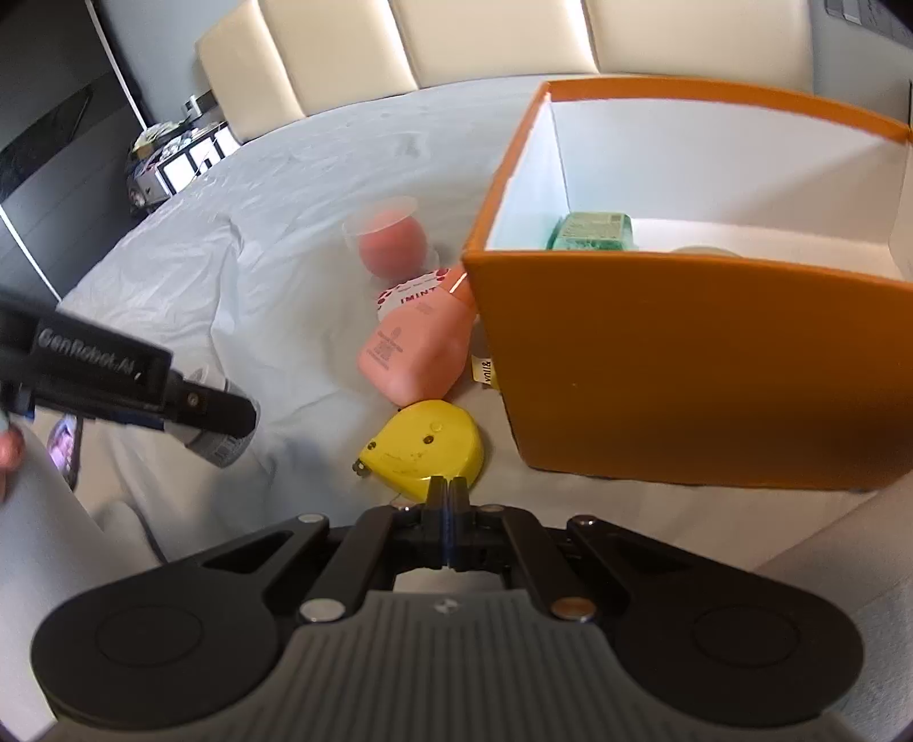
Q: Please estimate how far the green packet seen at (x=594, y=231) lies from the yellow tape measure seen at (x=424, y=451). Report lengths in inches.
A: They're about 6.0 in apart.
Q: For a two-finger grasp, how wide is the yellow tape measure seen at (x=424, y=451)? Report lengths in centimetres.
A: Around 5.4 cm, I'd say.
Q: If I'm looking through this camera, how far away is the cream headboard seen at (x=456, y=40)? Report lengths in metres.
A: About 0.769 m.
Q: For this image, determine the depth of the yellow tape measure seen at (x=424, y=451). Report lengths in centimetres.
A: That's 19.7 cm.
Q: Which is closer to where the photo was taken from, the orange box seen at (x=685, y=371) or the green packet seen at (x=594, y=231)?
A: The orange box is closer.
